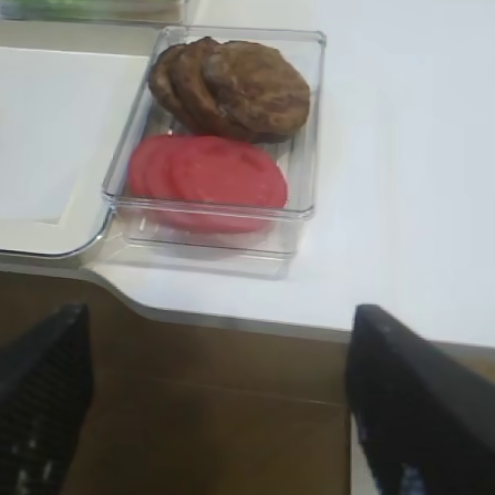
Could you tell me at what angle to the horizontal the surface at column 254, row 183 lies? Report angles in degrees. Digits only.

9

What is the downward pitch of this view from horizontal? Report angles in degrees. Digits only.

55

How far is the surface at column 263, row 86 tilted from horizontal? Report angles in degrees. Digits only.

40

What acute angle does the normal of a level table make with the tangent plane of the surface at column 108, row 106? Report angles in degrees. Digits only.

90

